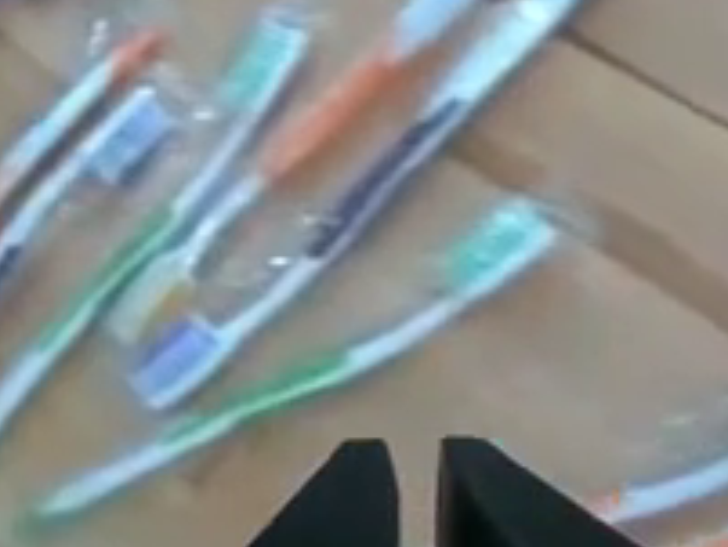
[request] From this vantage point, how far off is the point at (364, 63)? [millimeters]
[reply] Looks like 346 mm.
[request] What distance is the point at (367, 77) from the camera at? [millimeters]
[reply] The point at (367, 77) sits about 344 mm away.
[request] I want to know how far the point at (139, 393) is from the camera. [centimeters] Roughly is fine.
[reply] Close to 36 cm.
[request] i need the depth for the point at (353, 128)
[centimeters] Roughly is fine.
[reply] Depth: 34 cm.
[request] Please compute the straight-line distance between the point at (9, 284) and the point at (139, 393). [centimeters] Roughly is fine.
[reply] Approximately 6 cm.
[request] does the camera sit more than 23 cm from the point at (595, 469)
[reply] Yes
